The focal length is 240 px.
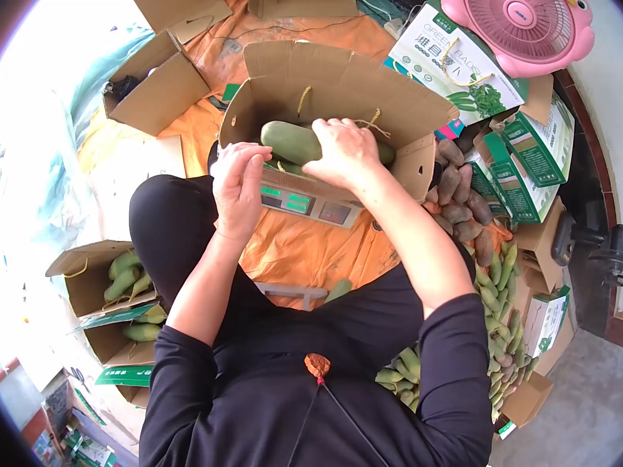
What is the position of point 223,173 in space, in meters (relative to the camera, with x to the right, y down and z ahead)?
(-0.106, -0.071, 0.266)

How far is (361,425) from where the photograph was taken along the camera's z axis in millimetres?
179

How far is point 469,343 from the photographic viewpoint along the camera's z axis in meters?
0.194

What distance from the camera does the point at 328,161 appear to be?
0.301 m

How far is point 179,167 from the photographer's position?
0.673 metres

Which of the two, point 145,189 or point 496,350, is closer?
point 145,189

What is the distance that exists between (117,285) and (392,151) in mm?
855

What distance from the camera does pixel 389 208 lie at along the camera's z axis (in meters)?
0.264

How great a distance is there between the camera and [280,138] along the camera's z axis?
33.3cm

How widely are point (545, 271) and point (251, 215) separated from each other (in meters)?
1.187

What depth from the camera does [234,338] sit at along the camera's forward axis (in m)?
0.377

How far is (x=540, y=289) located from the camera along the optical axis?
0.834 meters

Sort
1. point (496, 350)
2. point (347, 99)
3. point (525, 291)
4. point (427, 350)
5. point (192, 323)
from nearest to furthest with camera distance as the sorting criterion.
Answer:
point (427, 350)
point (192, 323)
point (347, 99)
point (496, 350)
point (525, 291)

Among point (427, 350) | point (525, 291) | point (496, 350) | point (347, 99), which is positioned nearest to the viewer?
point (427, 350)

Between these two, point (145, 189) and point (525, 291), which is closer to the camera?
point (145, 189)

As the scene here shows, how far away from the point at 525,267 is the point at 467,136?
72.9 centimetres

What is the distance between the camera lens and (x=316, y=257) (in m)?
0.741

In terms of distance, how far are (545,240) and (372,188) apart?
99.2 centimetres

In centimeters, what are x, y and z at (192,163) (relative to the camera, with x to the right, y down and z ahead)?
(-38.7, -22.2, 67.9)

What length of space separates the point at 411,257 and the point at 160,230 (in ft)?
1.087

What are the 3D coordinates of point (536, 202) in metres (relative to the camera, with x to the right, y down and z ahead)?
(0.732, -0.103, 0.513)

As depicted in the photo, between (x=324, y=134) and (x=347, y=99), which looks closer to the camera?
(x=324, y=134)

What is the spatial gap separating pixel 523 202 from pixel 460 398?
750mm
